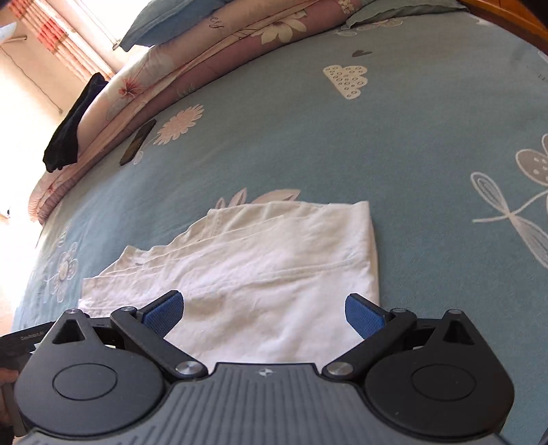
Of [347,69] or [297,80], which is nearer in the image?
[347,69]

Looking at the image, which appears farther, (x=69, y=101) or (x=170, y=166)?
(x=69, y=101)

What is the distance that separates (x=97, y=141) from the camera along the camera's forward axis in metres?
0.729

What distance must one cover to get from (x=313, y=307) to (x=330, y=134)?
21.6cm

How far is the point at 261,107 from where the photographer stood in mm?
410

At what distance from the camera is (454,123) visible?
0.724ft

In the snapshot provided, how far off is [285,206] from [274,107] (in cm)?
22.6

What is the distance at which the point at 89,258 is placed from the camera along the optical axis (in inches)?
17.70

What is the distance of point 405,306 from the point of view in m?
0.172

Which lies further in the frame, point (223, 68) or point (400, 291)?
point (223, 68)

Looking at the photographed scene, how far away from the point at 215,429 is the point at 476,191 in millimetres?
266

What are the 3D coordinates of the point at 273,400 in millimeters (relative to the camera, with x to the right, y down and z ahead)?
(2, 34, 45)

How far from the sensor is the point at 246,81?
20.14 inches

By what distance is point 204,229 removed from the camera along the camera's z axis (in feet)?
0.999

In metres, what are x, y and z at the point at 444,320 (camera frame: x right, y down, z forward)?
(0.066, 0.031, 0.074)

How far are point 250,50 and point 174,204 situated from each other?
0.506m

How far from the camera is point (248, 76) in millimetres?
531
